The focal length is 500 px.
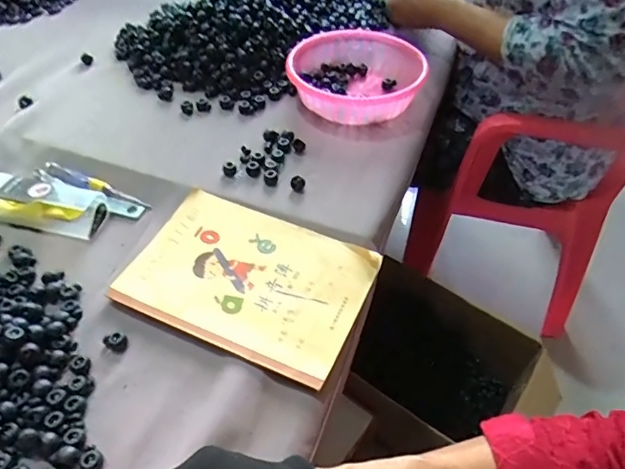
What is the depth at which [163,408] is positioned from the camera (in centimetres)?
38.4

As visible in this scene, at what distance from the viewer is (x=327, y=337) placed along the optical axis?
0.420m

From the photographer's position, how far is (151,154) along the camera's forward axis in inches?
23.02

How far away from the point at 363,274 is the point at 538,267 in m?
0.857

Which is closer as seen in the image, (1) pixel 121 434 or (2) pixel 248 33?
(1) pixel 121 434

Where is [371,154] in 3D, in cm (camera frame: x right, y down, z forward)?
(6.8, -9.2, 57.8)

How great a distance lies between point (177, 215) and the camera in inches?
19.79

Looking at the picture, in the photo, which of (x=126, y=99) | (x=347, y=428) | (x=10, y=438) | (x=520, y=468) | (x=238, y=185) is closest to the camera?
(x=520, y=468)

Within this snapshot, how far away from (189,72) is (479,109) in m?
0.421

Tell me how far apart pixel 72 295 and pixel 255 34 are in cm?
41.8

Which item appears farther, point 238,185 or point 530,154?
point 530,154

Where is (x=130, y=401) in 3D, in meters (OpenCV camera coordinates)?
(-0.140, 0.129, 0.388)

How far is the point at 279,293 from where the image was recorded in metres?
0.449

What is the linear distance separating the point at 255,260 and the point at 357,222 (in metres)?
0.107

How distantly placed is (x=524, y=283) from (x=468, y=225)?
23.8 cm

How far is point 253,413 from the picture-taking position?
1.256 feet

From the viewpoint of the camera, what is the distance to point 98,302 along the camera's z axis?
0.448 meters

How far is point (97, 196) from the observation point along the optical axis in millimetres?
519

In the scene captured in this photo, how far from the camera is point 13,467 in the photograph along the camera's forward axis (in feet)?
1.152

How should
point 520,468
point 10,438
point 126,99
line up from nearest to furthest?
1. point 520,468
2. point 10,438
3. point 126,99

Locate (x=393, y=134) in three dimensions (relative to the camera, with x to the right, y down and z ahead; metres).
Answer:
(0.098, -0.121, 0.606)

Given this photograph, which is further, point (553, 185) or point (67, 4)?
point (67, 4)

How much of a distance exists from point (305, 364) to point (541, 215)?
588 mm
